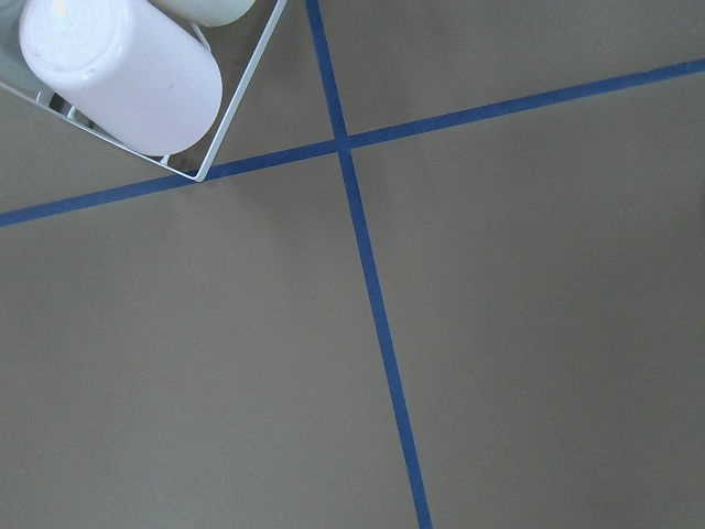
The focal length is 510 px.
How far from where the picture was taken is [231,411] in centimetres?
39.5

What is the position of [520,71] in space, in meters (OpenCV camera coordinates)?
(0.126, -0.148, 0.387)

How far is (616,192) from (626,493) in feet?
0.754

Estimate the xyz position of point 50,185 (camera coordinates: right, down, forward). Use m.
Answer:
(-0.234, -0.063, 0.395)

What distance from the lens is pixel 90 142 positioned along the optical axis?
15.50 inches

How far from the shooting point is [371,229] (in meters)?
0.391

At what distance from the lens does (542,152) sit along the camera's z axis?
1.271 ft

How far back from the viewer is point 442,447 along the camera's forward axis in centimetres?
39.2

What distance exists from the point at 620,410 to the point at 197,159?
37.4 cm

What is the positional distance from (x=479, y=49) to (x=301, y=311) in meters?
0.241

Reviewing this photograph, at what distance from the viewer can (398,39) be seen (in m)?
0.388

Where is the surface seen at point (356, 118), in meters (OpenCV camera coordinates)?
(0.002, -0.113, 0.390)

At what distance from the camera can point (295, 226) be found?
0.392 m

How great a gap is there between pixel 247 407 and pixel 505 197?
25.4cm

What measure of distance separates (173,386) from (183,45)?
0.248 meters

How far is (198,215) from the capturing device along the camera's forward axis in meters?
0.393

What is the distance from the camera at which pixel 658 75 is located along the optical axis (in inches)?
15.16

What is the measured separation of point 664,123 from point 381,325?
26.2cm
